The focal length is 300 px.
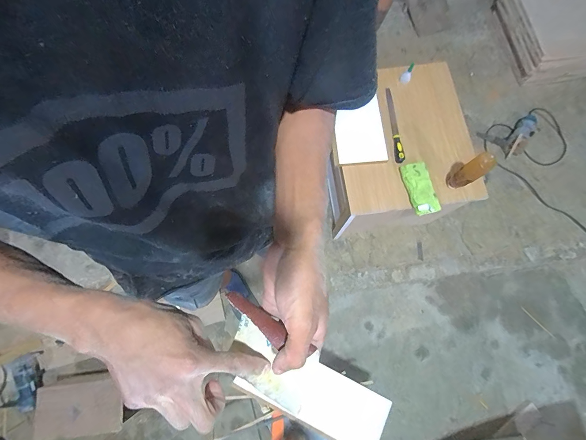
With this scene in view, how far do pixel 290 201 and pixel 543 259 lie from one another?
63.88 inches

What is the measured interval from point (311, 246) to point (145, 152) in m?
0.161

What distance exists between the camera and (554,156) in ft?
4.992

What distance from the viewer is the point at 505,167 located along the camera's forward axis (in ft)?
5.038

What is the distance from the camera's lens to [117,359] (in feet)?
0.880

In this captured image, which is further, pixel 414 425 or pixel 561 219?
pixel 561 219

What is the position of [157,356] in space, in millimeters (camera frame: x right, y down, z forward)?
(-121, 121, 267)

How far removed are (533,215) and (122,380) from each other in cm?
177.4

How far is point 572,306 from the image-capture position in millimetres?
1351

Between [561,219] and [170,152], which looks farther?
[561,219]

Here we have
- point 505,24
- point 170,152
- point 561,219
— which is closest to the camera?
point 170,152

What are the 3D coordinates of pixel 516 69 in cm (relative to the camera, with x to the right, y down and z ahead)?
(121.4, -81.9, 165.5)

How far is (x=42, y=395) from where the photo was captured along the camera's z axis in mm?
1078

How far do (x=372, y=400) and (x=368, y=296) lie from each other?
0.511 meters

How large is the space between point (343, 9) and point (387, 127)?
36.11 inches

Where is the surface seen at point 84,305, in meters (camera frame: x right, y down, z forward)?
(-0.191, 0.078, 0.273)

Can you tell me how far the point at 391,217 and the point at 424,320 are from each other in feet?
1.572

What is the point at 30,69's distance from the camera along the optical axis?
15.7 cm

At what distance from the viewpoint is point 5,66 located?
0.152m

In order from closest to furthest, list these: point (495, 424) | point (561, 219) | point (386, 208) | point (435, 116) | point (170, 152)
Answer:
point (170, 152) < point (386, 208) < point (435, 116) < point (495, 424) < point (561, 219)

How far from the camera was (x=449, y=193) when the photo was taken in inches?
41.29

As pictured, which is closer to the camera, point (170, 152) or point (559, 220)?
point (170, 152)

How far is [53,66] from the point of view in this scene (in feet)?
0.528
